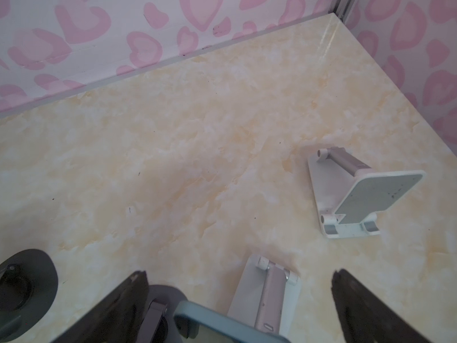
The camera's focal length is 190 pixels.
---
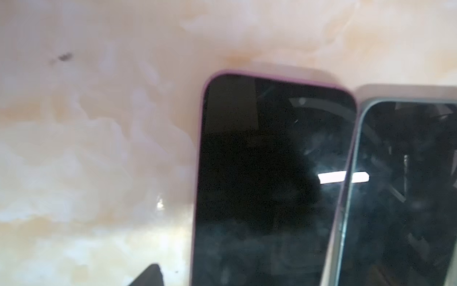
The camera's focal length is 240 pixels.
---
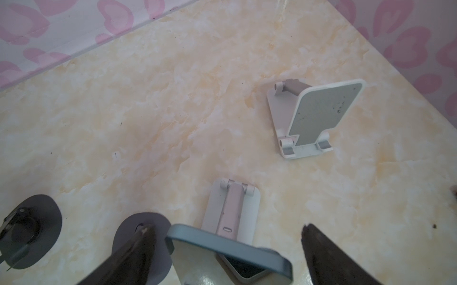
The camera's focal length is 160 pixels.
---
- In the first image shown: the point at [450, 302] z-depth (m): 0.21
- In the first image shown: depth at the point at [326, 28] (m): 0.37
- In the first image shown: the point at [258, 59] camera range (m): 0.35
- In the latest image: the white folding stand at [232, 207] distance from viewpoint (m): 0.17
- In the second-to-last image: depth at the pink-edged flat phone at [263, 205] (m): 0.12
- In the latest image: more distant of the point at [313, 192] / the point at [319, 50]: point at [319, 50]
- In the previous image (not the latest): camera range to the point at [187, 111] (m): 0.12
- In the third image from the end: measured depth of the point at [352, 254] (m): 0.23
